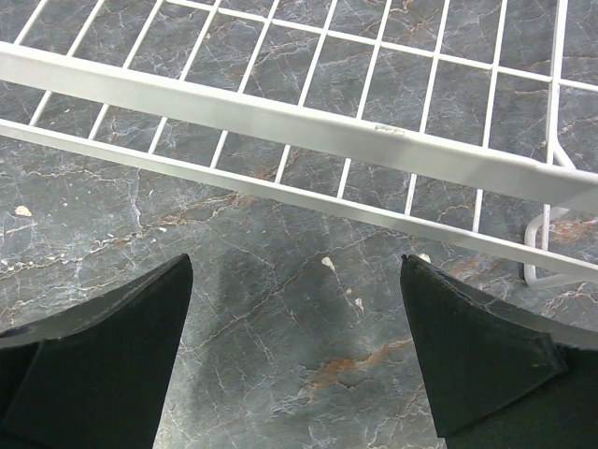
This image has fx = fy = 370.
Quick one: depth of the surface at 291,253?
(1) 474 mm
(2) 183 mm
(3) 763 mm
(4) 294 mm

(2)

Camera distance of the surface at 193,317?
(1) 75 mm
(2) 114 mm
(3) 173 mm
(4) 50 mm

(3)

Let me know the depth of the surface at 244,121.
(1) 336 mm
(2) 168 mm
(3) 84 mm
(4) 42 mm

(3)

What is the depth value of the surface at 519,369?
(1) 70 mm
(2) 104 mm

(1)

